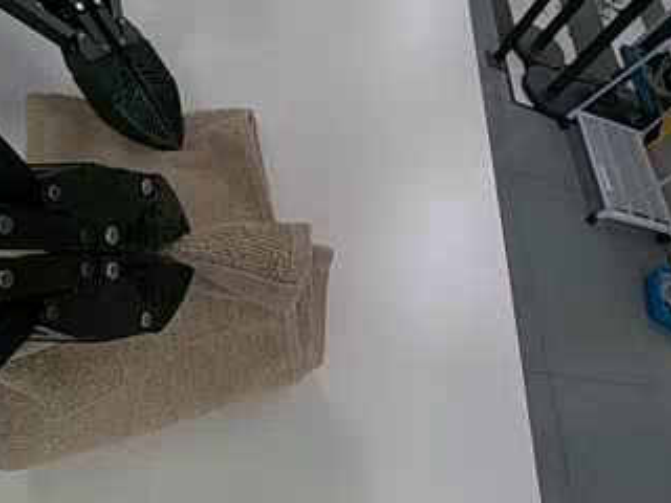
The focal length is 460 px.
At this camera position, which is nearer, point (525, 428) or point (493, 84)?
point (525, 428)

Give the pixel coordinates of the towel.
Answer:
(250, 256)

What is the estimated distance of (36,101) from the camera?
328mm

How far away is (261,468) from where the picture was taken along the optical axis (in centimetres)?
29.8

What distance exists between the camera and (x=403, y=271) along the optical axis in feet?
1.321

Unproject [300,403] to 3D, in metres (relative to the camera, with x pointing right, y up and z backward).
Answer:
(-0.025, -0.108, -0.324)

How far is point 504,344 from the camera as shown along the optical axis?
0.400 metres

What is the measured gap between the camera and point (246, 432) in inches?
12.00

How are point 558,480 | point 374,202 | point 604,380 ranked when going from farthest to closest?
1. point 604,380
2. point 558,480
3. point 374,202

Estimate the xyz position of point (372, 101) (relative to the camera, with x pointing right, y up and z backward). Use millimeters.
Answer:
(39, 161, -487)

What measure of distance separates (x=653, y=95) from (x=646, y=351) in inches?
50.78

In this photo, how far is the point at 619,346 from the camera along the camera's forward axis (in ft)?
5.179

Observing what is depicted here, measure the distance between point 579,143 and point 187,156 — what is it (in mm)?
2132

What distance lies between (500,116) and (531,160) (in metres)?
0.239

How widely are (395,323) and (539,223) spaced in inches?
60.91

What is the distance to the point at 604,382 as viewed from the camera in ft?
4.863

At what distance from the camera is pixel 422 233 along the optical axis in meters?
0.428
